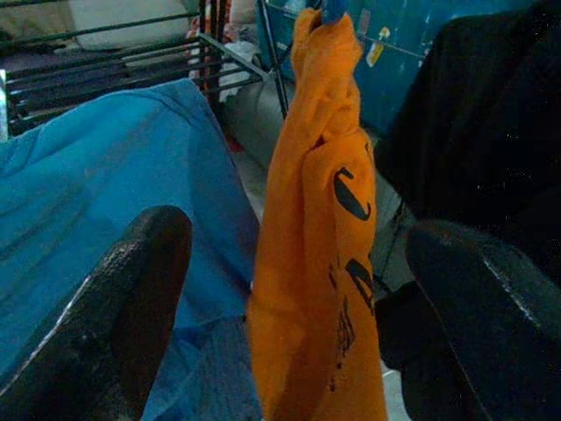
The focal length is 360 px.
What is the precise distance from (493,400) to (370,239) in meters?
0.10

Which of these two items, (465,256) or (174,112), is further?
(174,112)

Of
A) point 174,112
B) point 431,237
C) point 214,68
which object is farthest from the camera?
point 214,68

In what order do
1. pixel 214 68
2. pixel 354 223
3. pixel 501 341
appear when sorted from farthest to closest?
pixel 214 68, pixel 354 223, pixel 501 341

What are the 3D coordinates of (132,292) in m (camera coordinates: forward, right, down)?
(0.065, -0.027, 0.015)

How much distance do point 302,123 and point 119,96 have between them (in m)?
0.11

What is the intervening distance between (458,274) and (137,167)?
0.19 m

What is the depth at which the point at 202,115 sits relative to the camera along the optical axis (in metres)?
0.23

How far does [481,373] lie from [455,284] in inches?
0.71

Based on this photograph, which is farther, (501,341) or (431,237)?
(431,237)

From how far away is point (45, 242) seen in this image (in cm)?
18.5

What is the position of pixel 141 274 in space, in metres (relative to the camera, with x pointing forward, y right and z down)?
(0.069, -0.027, 0.013)

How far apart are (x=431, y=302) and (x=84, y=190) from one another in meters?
0.18

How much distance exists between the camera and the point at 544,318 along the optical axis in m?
0.06

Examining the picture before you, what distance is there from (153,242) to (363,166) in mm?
113

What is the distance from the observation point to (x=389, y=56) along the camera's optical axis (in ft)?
2.09

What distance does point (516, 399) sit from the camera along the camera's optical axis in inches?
2.53

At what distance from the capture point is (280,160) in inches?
7.07

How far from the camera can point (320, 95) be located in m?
0.16

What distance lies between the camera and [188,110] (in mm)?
222

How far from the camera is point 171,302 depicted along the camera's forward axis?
0.09m

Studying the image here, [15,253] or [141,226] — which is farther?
[15,253]

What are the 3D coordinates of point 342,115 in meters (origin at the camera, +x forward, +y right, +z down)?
(0.163, 0.027, -0.042)
